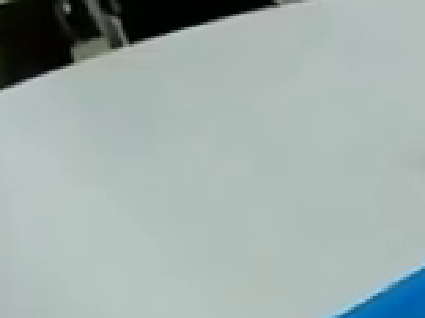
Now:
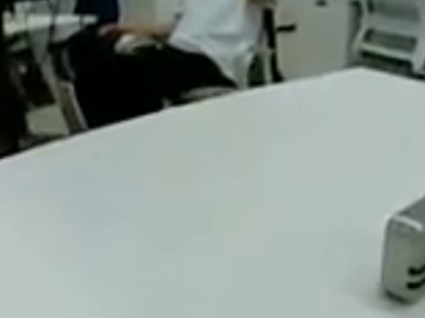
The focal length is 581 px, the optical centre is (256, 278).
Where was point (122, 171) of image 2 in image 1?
[181, 71]
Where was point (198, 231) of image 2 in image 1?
[266, 119]
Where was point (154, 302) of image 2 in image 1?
[226, 182]
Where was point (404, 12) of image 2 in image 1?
out of view
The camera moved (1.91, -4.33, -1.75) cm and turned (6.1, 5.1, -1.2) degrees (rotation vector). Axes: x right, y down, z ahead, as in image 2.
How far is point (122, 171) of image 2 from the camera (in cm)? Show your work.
Same point in image 1: (181, 71)
Lens distortion: too large to triangulate
Depth by eye ≈ 63.4 cm
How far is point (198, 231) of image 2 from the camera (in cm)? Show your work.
Same point in image 1: (266, 119)
Lens distortion: too large to triangulate
Depth by eye ≈ 51.7 cm
